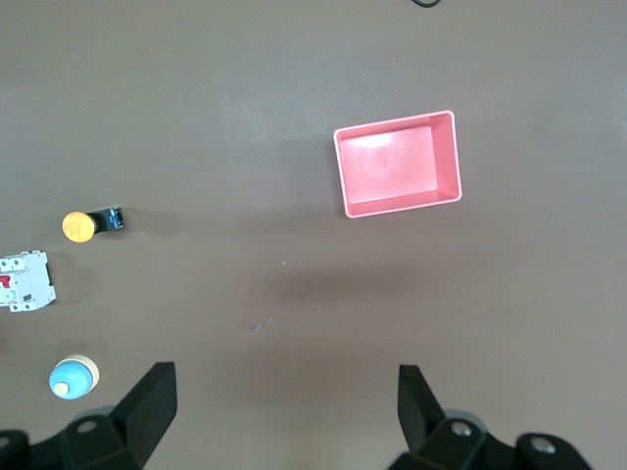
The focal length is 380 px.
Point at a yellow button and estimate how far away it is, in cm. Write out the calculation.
Position in the image: (79, 225)
Edges: (67, 215), (90, 238)
Size in the image = √((90 − 67)² + (238 − 215)²) = 33 px
Real size ≈ 3.9 cm
Distance from the camera = focal length × real size / size in the image = 380 × 3.9 / 33 = 44.9 cm
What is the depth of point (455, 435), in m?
0.10
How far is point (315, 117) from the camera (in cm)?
51.4
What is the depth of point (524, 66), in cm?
49.8
